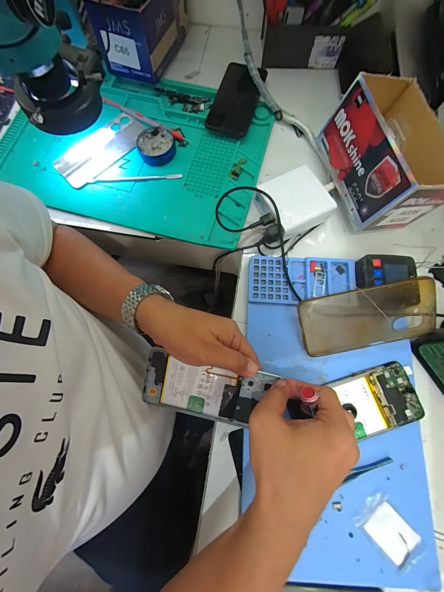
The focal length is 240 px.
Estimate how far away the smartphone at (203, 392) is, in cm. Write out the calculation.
Edge pixels: (146, 369), (264, 395)
Physical span across the view ≈ 14.6 cm
Span in the image = √((264 − 146)² + (395 − 369)²) = 121 px
Depth = focal length × physical span ÷ span in the image = 240 × 14.6 ÷ 121 = 29.0 cm
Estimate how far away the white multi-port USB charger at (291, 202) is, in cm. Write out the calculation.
Edge pixels: (259, 212), (320, 181)
Physical span across the view ≈ 10.3 cm
Span in the image = √((320 − 259)² + (212 − 181)²) = 68 px
Depth = focal length × physical span ÷ span in the image = 240 × 10.3 ÷ 68 = 36.4 cm
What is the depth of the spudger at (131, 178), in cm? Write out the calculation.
Edge pixels: (91, 181), (183, 176)
Physical span across the view ≈ 15.3 cm
Span in the image = √((183 − 91)² + (181 − 176)²) = 92 px
Depth = focal length × physical span ÷ span in the image = 240 × 15.3 ÷ 92 = 39.9 cm
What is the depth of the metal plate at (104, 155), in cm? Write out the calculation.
Edge pixels: (64, 178), (137, 120)
Physical span across the view ≈ 16.1 cm
Span in the image = √((137 − 64)² + (178 − 120)²) = 93 px
Depth = focal length × physical span ÷ span in the image = 240 × 16.1 ÷ 93 = 41.5 cm
